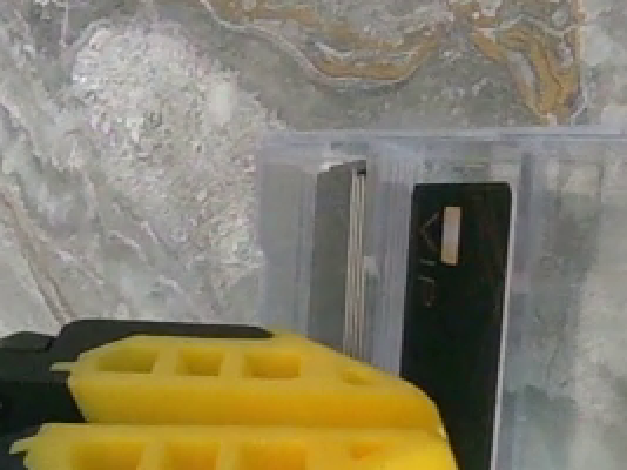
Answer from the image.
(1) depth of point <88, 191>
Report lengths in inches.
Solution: roughly 11.6 inches
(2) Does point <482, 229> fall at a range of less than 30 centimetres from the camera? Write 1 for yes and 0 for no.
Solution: 1
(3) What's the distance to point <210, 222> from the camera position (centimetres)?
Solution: roughly 26.5 centimetres
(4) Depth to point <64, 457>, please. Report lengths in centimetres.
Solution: roughly 13.0 centimetres
